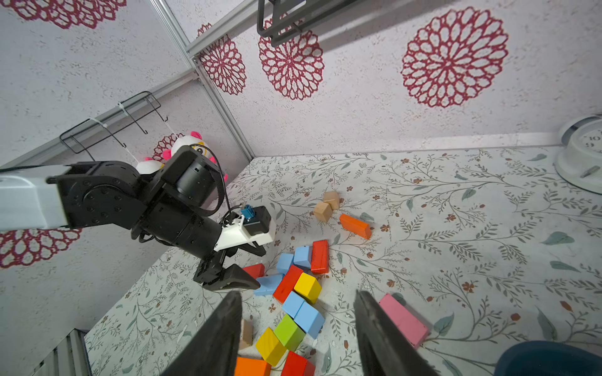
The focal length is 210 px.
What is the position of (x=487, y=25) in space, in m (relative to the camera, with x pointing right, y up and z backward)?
(0.327, 0.256, -0.362)

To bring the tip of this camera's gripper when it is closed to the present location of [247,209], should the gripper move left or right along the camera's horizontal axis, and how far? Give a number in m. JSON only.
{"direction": "left", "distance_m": 0.075}

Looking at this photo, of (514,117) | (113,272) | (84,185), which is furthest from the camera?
(113,272)

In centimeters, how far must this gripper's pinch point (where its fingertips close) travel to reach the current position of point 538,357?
24.3

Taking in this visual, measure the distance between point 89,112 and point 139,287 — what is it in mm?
464

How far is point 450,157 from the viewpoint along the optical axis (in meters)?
0.46

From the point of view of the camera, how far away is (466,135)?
1.590ft

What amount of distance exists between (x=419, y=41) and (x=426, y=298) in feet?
1.44

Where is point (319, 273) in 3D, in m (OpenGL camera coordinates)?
(0.038, -0.153, -0.386)

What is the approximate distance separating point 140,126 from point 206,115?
22.3cm

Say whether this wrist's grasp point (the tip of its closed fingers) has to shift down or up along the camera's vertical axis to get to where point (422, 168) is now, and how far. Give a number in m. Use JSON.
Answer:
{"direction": "up", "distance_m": 0.083}

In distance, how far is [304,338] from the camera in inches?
12.56

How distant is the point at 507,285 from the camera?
0.27 m

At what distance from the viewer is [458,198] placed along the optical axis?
0.38 metres

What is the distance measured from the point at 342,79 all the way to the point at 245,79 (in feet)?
1.11

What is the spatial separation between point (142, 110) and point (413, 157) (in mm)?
780

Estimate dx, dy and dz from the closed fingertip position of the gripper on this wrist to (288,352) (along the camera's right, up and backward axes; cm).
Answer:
(-1.6, -18.2, -21.6)

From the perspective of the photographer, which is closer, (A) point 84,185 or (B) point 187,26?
(A) point 84,185

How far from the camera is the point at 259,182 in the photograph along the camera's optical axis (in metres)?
0.73

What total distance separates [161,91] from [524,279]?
0.91 meters

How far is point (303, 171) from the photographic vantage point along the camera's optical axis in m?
0.67

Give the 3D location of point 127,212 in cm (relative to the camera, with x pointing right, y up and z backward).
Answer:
(-20.4, -3.2, -25.0)

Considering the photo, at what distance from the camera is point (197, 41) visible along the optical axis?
65.9 centimetres

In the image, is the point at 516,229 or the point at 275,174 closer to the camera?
the point at 516,229

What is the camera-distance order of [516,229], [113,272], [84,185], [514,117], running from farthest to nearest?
[113,272], [514,117], [516,229], [84,185]

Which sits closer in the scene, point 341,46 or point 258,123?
point 341,46

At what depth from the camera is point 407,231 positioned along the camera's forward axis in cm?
37.6
